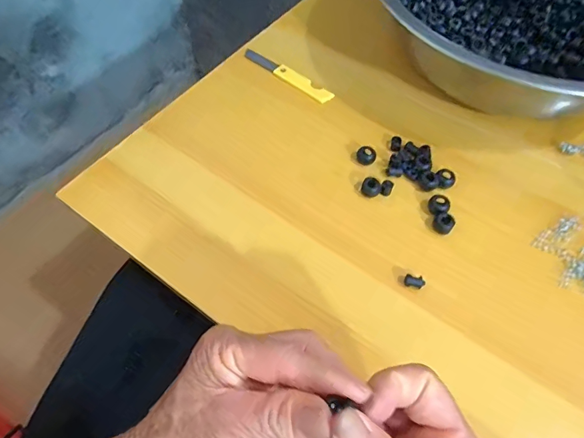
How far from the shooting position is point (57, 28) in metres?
0.860

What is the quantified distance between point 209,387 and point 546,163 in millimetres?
355

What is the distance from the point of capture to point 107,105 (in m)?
1.044

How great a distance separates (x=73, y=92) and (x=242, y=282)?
2.805 feet

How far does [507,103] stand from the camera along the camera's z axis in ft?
1.354

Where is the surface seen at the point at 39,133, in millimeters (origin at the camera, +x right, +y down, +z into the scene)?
(-595, -200, 971)

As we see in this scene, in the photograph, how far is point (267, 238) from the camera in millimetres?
364

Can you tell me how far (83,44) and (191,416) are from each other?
96.7 cm

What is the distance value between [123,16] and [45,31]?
17.4 cm

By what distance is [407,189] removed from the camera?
368 millimetres

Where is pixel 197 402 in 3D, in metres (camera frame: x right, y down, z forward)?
(-0.047, 0.091, 0.204)

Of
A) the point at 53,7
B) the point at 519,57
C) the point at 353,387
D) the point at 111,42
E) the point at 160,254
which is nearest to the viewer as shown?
the point at 353,387

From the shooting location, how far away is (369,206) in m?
0.371

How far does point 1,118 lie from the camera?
0.894 metres

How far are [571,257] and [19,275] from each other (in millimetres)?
1023

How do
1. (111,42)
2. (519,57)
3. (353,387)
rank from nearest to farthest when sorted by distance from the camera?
(353,387) → (519,57) → (111,42)

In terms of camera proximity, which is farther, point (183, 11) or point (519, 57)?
point (183, 11)

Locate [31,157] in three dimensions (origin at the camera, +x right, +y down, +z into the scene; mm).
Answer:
(-624, -148, 989)

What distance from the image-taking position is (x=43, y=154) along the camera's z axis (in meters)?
1.004

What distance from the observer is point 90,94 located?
1003mm

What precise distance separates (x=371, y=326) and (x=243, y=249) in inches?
5.29

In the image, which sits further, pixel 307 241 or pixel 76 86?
pixel 76 86

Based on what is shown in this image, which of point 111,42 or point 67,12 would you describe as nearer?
point 67,12
